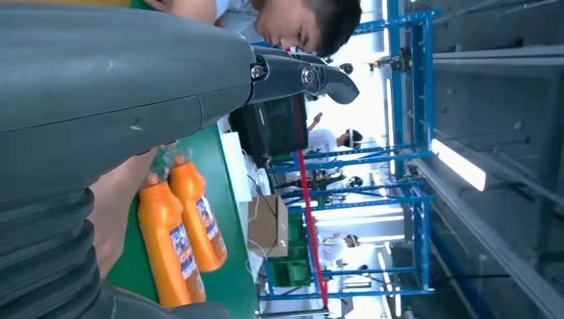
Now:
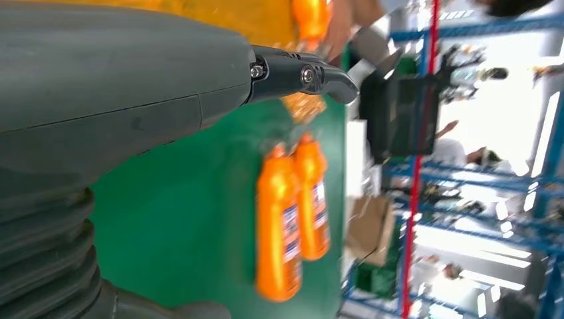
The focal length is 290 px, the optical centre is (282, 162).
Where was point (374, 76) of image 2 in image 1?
hidden
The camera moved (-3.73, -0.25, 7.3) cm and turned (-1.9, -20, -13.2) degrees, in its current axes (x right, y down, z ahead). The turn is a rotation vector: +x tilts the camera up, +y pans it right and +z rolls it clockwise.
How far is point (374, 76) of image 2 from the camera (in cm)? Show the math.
Same point in image 1: hidden, so can't triangulate
Depth by eye ≈ 99.7 cm
